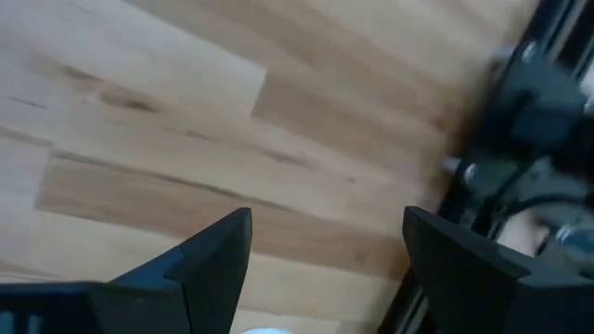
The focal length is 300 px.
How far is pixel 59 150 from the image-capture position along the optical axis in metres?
0.179

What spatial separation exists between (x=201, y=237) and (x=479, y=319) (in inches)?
2.74

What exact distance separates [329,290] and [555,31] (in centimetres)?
29.6

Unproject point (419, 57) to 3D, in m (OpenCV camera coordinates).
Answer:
(0.091, -0.086, 0.234)

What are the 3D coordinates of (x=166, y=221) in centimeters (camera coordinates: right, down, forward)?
(-9.5, 3.6, 20.9)

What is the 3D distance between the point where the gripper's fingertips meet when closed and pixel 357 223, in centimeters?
15.5

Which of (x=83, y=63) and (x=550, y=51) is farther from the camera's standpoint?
(x=550, y=51)

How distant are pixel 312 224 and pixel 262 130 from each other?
8.7 cm

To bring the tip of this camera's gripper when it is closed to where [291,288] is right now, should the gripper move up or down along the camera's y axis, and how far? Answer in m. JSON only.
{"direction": "down", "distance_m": 0.082}

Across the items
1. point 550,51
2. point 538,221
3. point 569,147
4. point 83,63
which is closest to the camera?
point 83,63

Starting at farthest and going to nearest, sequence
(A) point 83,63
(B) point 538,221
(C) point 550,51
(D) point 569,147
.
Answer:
(B) point 538,221
(C) point 550,51
(D) point 569,147
(A) point 83,63

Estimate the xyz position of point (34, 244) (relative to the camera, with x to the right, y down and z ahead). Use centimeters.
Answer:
(-16.9, 4.8, 18.9)

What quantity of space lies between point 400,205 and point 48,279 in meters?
0.266

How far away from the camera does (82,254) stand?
0.199m

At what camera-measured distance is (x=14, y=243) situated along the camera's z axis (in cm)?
18.5

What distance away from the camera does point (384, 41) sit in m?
0.222

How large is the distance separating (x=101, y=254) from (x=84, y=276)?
1.9 cm

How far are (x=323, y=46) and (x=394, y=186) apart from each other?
0.421ft

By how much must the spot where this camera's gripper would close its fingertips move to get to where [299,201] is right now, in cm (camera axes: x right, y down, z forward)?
(-1.3, 0.7, 12.7)

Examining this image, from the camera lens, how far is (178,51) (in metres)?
0.184

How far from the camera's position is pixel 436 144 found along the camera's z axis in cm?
26.0

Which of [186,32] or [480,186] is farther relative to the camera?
[480,186]

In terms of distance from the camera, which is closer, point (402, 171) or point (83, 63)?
point (83, 63)

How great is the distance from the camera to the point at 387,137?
24.4 cm

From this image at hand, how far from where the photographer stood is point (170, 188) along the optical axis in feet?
0.671

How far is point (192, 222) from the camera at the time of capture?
21.5cm

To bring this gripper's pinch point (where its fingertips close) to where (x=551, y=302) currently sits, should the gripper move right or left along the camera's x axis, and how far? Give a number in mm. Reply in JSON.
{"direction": "right", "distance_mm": 31}
